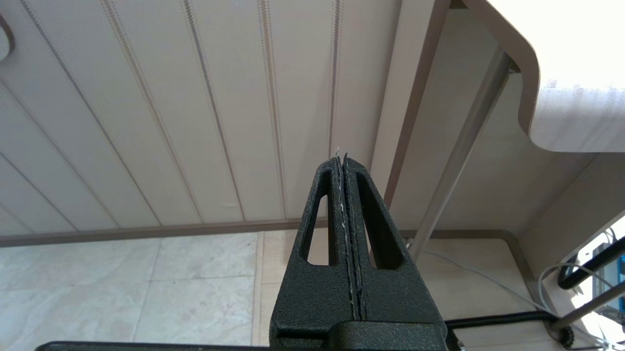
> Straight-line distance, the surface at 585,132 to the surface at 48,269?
Approx. 42.8 in.
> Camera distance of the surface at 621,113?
Approx. 8.3 in.
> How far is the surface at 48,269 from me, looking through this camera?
Approx. 31.9 in.
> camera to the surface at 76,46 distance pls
Approx. 20.0 in.
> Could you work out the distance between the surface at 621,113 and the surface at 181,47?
Approx. 21.9 in.
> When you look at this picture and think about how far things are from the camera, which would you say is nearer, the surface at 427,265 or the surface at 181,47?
The surface at 181,47.
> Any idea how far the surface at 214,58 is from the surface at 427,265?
Approx. 27.9 in.
